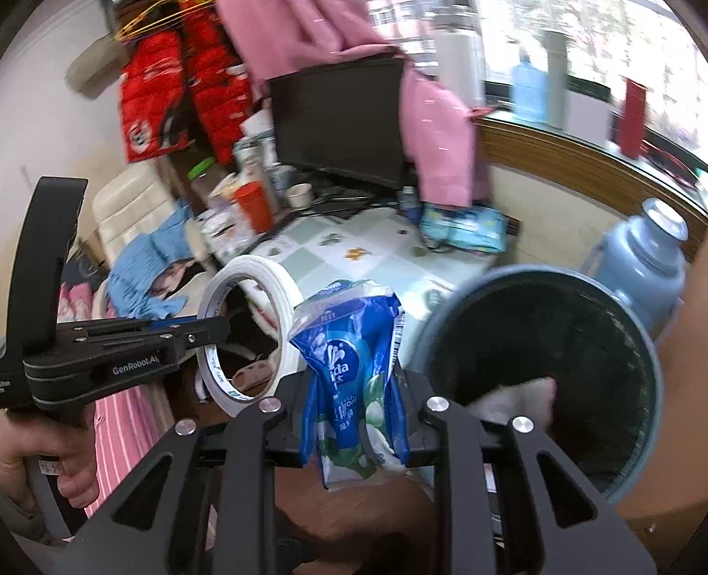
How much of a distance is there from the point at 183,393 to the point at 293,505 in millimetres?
880

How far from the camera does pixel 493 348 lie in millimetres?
335

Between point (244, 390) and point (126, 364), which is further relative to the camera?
point (244, 390)

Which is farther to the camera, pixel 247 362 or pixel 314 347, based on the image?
pixel 247 362

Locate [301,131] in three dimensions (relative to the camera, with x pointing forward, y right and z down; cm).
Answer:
(70.5, -15.1, -44.9)

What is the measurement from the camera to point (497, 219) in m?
0.508

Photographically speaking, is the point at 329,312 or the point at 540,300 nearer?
the point at 329,312

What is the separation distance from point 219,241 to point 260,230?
0.167 meters

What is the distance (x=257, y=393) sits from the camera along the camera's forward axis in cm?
120.1

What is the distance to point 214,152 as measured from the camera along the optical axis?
93.9 centimetres

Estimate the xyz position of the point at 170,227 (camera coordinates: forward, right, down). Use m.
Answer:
(1.113, -0.881, -0.288)

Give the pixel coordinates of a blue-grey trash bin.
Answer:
(644, 357)

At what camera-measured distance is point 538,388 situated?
0.323 metres

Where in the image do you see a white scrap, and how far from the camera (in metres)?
[516,393], 0.340 metres

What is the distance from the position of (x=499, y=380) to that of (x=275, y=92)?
0.935m

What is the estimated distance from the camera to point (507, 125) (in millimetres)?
408

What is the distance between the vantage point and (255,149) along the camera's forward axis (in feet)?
2.730

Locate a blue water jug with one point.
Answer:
(644, 266)

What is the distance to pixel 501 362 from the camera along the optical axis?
13.99 inches

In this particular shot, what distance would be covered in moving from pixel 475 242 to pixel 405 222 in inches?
8.11
